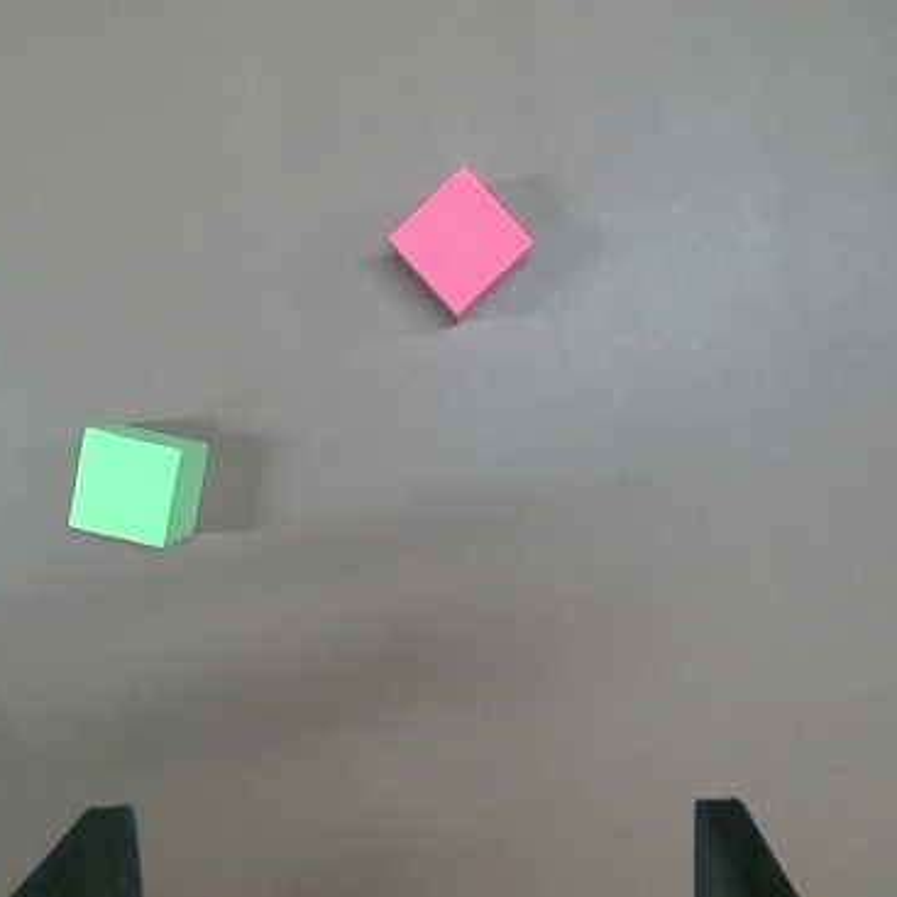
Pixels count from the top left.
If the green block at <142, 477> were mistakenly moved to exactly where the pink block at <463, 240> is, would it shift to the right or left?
right

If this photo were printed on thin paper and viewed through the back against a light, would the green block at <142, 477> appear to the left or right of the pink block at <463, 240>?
right

